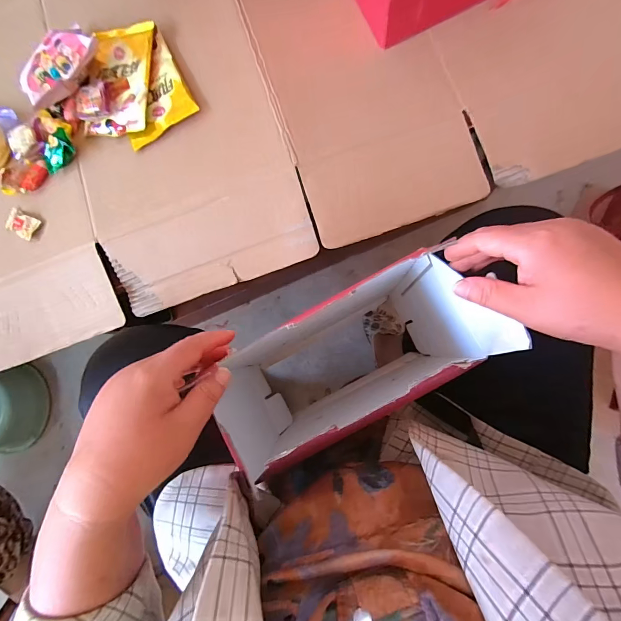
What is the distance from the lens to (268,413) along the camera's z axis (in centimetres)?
51.3

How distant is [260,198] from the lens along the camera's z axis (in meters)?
0.439

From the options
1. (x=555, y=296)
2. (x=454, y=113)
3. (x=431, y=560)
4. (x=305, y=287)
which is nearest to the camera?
(x=431, y=560)

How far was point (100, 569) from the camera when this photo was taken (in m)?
0.213

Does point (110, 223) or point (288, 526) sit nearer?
point (288, 526)

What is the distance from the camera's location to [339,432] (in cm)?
26.9

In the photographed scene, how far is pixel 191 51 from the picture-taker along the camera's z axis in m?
0.467

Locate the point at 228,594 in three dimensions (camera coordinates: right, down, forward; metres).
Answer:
(-0.047, 0.164, 0.196)

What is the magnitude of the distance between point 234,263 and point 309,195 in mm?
133

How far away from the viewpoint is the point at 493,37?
435 mm

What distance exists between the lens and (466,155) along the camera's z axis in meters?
0.425

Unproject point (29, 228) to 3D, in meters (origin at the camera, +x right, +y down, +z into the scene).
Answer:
(-0.389, -0.114, 0.469)

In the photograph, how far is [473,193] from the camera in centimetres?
42.2

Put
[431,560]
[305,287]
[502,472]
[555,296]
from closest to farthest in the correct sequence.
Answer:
1. [431,560]
2. [555,296]
3. [502,472]
4. [305,287]

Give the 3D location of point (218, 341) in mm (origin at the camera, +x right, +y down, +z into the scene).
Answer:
(-80, 26, 292)

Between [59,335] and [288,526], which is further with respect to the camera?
[59,335]

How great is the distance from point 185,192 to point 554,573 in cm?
48.3

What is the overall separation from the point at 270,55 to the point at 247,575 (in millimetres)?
560

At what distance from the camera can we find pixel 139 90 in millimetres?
456

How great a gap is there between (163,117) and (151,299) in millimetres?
246

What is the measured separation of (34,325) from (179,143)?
1.067 ft

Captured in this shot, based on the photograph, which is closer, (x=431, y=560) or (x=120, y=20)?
(x=431, y=560)

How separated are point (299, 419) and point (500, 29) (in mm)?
613
